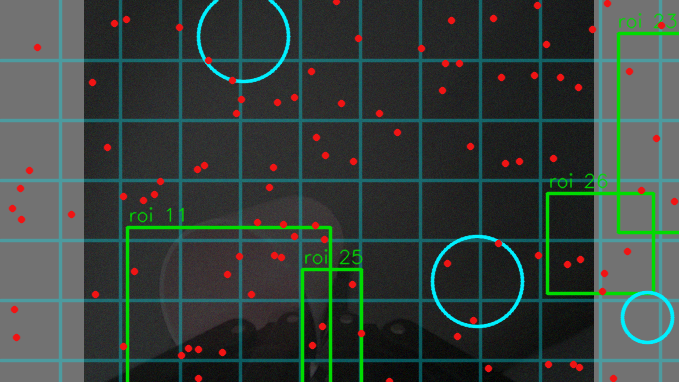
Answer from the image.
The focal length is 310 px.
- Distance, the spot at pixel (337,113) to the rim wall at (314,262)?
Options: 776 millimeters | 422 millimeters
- 422 millimeters
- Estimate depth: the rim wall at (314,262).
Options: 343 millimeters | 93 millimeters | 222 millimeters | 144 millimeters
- 144 millimeters
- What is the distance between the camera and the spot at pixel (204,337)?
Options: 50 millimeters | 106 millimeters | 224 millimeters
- 106 millimeters
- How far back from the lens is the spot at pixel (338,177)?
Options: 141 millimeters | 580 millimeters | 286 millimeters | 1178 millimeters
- 580 millimeters
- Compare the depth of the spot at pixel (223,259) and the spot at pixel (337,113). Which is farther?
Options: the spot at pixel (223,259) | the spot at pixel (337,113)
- the spot at pixel (337,113)
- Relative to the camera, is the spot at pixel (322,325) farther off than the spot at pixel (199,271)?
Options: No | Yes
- No
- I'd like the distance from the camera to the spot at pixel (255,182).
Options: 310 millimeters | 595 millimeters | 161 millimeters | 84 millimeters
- 595 millimeters
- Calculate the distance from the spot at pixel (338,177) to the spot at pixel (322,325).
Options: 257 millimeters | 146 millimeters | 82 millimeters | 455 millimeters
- 455 millimeters
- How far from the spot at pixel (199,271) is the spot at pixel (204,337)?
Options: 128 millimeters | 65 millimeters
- 65 millimeters
